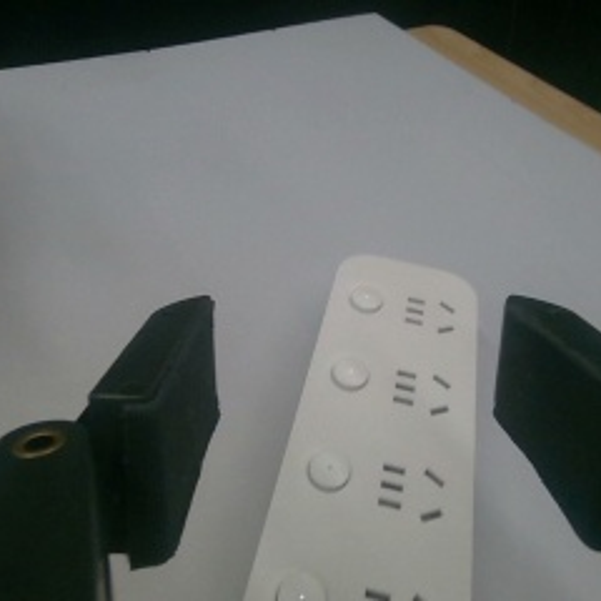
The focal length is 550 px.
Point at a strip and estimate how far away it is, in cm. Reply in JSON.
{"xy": [384, 424], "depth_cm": 20.4}
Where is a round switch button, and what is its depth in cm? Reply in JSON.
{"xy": [329, 472], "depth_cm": 18.8}
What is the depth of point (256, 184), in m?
0.355
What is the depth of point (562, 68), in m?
1.690
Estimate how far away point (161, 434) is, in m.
0.068
